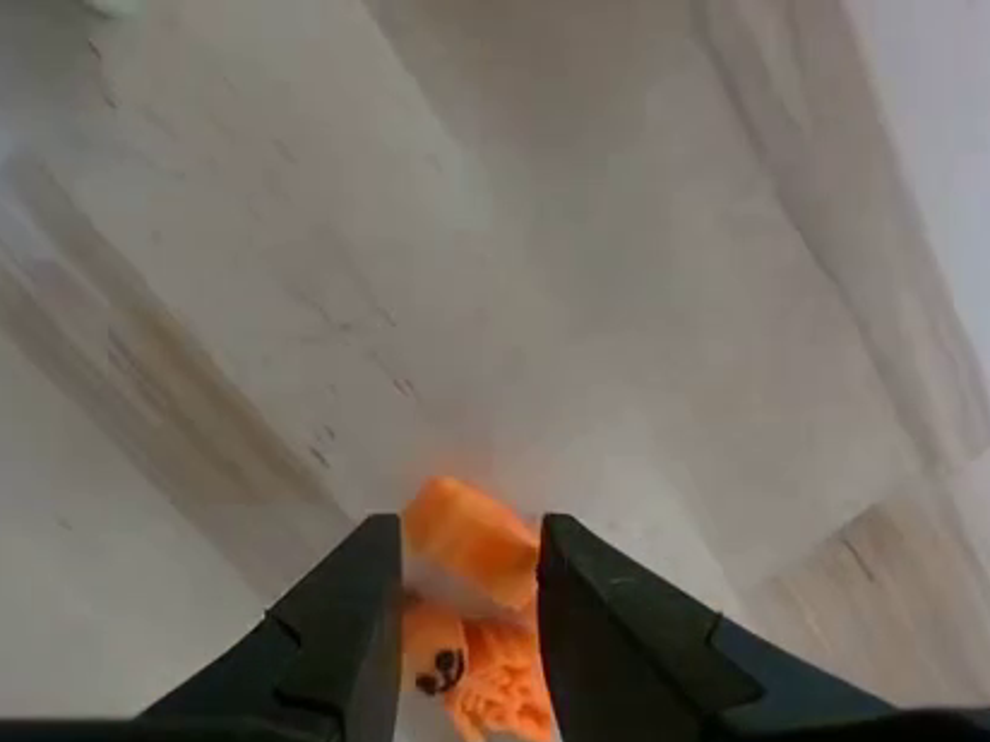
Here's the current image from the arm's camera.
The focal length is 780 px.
How far to the left or right of where the gripper is pointing is the orange trinket at pixel (464, 565), in centimetres?

Left by 0.3 centimetres.

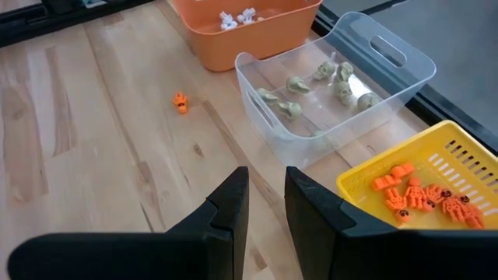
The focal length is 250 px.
How far to the left or right of where the gripper is pointing is the yellow bin at pixel (459, 167), in centimetres?

Right by 21.5 centimetres.

